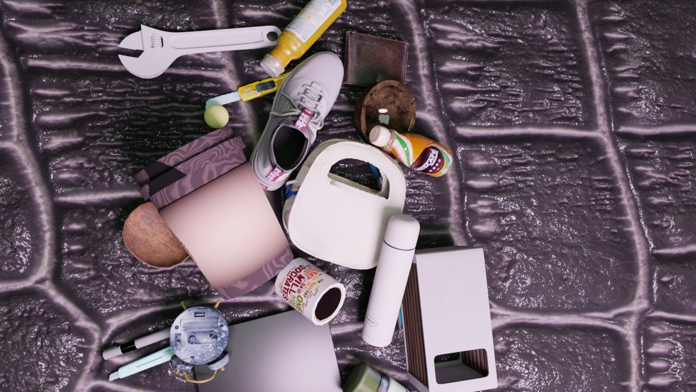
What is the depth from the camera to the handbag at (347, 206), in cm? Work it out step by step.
Opposite edges: (344, 139), (344, 267)
Physical span across the view ~ 21.3 cm
Span in pixels = 267 - 139 = 128 px
Focal length ~ 500 px
Distance from the camera = focal length * physical span / span in pixels = 500 * 21.3 / 128 = 83.2 cm
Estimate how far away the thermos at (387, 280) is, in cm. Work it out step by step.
Opposite edges: (406, 214), (375, 346)
Physical span across the view ~ 21.9 cm
Span in pixels = sqrt((406 - 375)**2 + (346 - 214)**2) = 136 px
Distance from the camera = focal length * physical span / span in pixels = 500 * 21.9 / 136 = 80.5 cm
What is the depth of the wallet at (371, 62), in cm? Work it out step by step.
Opposite edges: (344, 58), (407, 58)
Physical span across the view ~ 11.4 cm
Span in pixels = 407 - 344 = 63 px
Distance from the camera = focal length * physical span / span in pixels = 500 * 11.4 / 63 = 90.5 cm
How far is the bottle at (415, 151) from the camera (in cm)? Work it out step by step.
Opposite edges: (370, 130), (450, 166)
Physical span across the view ~ 15.1 cm
Span in pixels = sqrt((450 - 370)**2 + (166 - 130)**2) = 88 px
Distance from the camera = focal length * physical span / span in pixels = 500 * 15.1 / 88 = 85.8 cm
